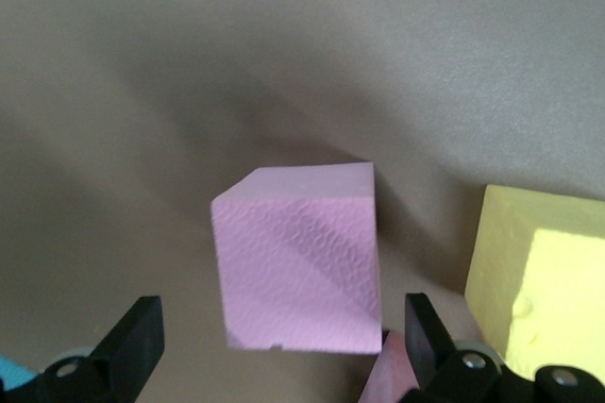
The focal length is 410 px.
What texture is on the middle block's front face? Bumpy, dimpled foam-like texture
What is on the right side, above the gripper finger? It is a yellow block.
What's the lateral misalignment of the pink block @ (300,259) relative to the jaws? Right by 0.7 cm
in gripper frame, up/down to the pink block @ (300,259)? Up by 2.4 cm
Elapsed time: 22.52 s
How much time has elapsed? The elapsed time is 22.52 s.
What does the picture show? Black gripper fingers reach over a plain greyish surface with a pinkish-purple block, a yellow block, and partly visible pink and blue objects.
